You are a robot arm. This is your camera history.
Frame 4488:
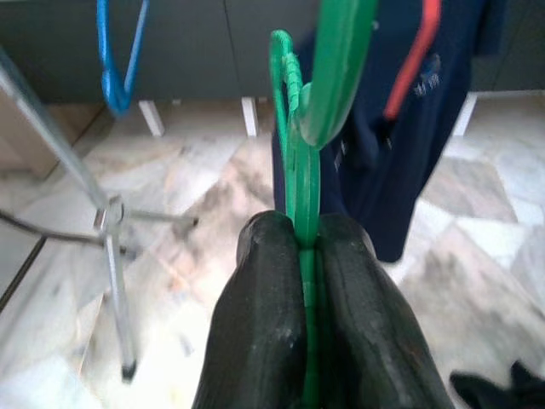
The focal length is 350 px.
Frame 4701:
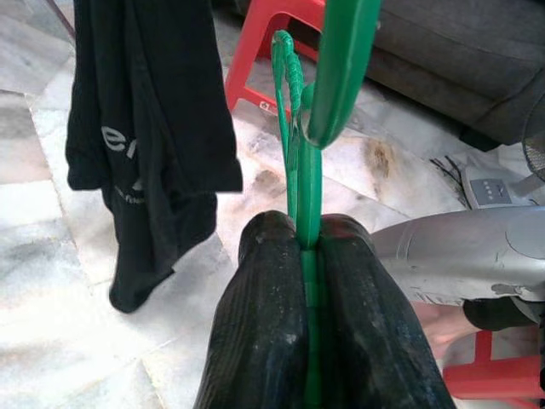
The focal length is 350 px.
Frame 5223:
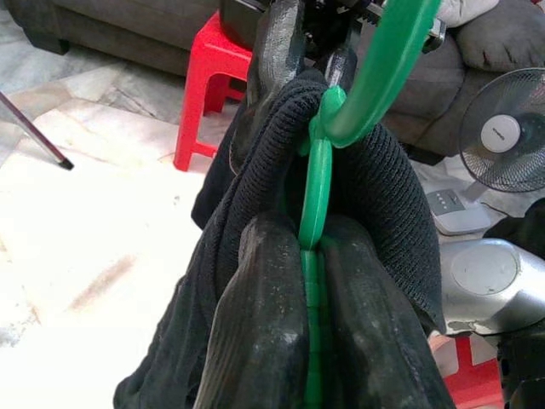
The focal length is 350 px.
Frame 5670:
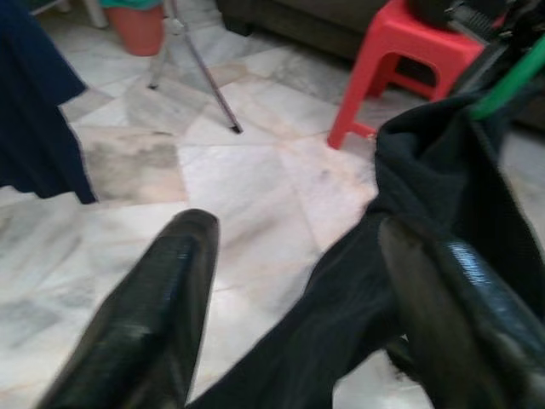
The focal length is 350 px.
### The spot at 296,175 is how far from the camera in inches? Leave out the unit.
43.4

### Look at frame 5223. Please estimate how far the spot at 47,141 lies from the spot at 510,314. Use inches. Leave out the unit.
44.3

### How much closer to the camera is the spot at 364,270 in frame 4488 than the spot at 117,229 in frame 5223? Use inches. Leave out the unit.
35.0

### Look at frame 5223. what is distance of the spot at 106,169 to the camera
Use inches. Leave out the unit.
41.8

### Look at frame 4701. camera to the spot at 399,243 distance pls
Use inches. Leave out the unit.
15.0

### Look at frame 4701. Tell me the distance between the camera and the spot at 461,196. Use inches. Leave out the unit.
49.3

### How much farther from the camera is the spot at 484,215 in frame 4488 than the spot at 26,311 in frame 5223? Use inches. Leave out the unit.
7.2

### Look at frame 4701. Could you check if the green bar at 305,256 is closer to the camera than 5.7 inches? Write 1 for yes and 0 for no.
1

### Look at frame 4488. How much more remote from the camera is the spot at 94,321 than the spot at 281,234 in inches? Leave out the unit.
30.7

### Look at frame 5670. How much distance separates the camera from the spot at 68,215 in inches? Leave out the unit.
38.3

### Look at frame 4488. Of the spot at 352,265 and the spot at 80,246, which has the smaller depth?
spot at 352,265

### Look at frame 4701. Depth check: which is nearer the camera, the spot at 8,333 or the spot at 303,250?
spot at 303,250

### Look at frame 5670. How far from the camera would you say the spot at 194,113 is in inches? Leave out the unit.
48.2

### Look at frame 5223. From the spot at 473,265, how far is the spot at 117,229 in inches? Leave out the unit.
35.4

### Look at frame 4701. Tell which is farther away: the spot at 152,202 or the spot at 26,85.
spot at 26,85

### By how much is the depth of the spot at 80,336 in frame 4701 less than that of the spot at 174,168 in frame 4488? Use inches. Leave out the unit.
19.9

